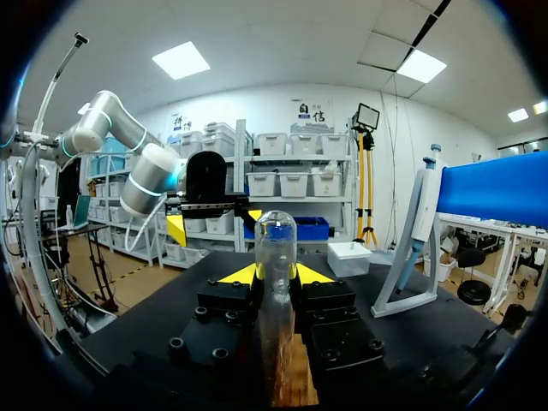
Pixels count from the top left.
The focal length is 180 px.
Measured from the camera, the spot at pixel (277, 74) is 2.07 m away.
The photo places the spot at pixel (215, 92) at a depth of 2.40 m.
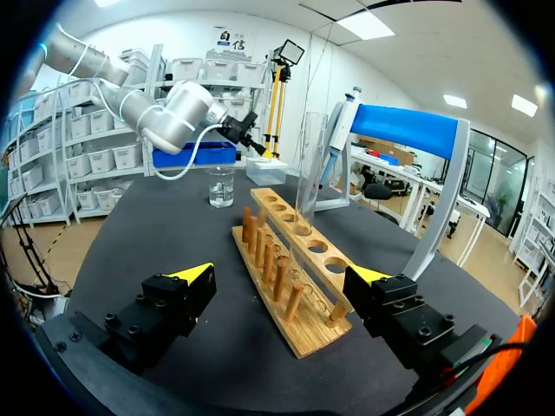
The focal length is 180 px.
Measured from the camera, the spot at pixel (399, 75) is 2.57 m away.
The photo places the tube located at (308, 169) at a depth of 0.17 m.
